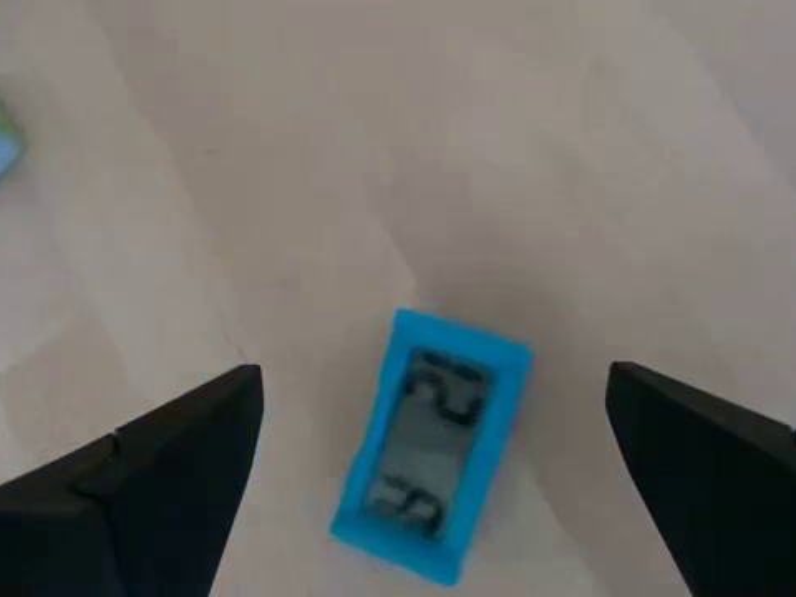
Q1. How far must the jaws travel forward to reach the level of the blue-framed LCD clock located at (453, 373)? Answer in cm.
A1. 2.3

